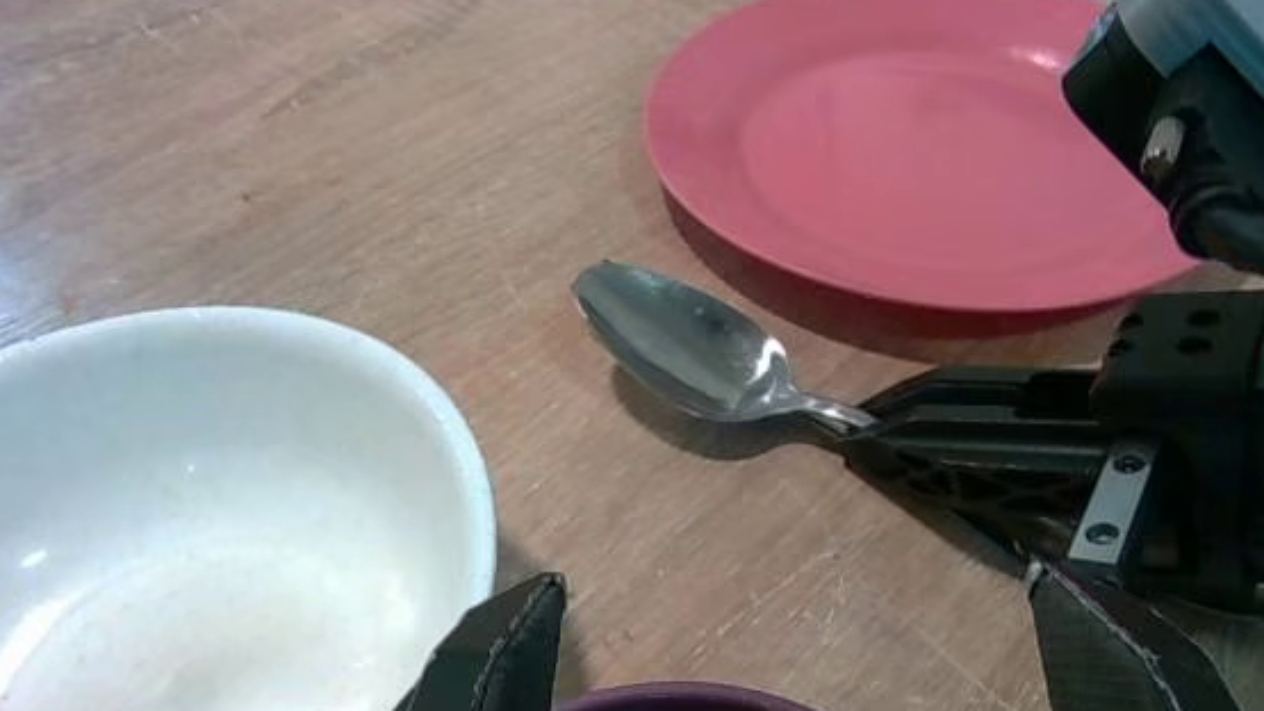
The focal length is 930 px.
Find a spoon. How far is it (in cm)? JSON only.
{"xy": [688, 345], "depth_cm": 26.2}
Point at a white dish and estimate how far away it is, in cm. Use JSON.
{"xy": [237, 504], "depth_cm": 22.5}
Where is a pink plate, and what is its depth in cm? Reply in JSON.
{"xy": [875, 137], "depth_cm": 34.3}
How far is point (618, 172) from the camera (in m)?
0.34
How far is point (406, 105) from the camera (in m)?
0.37
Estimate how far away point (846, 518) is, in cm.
23.8
